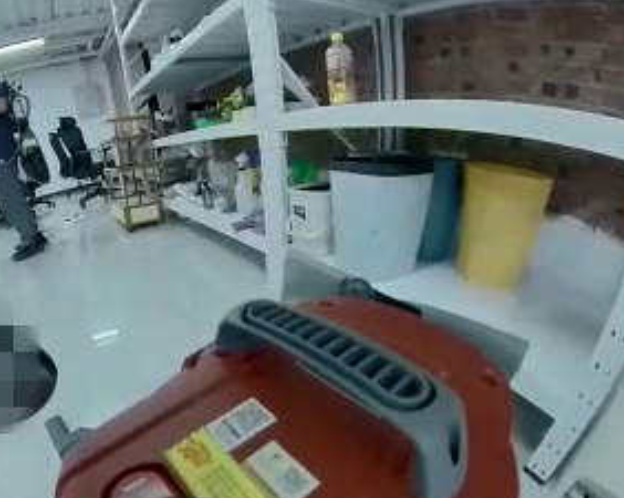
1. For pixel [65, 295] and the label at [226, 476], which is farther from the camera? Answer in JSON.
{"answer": "pixel [65, 295]"}
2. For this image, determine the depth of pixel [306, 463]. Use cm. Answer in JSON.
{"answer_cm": 13.1}
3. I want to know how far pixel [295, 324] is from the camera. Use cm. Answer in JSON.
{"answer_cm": 16.7}
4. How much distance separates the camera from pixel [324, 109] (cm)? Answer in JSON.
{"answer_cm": 90.8}
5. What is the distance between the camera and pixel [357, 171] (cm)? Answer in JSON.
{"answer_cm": 83.6}
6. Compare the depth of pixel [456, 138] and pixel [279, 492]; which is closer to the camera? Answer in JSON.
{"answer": "pixel [279, 492]"}
